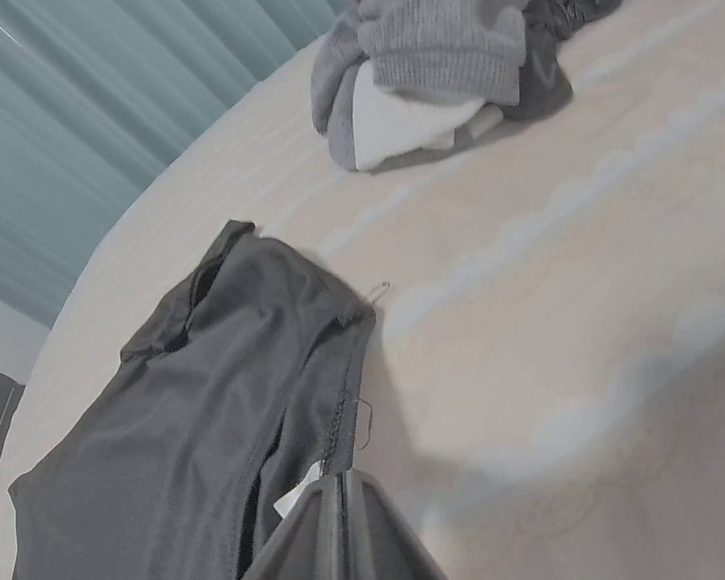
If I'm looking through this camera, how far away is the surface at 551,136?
158 millimetres
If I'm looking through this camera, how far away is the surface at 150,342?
232 millimetres
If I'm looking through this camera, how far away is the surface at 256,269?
191 millimetres
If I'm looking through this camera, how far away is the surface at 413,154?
200 millimetres
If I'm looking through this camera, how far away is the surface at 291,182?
287 millimetres
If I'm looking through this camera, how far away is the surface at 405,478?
107 millimetres
